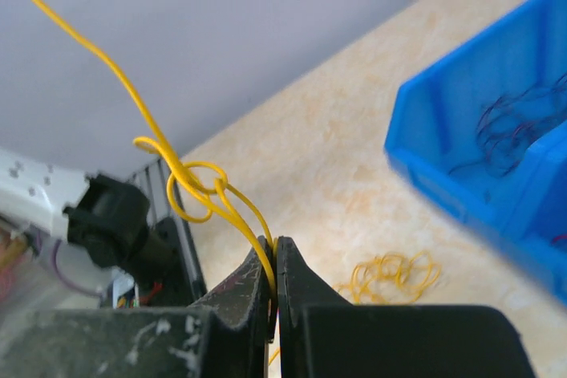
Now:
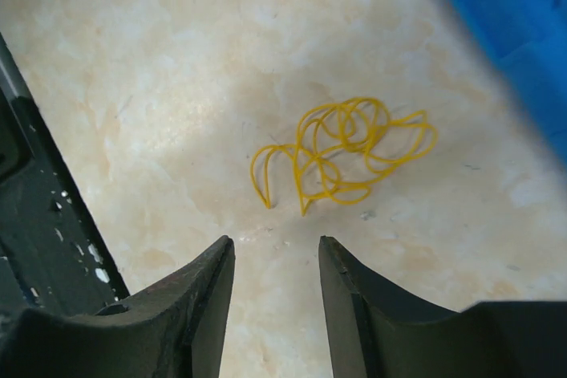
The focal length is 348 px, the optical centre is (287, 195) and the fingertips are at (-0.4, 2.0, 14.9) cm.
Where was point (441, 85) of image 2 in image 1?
[441, 244]
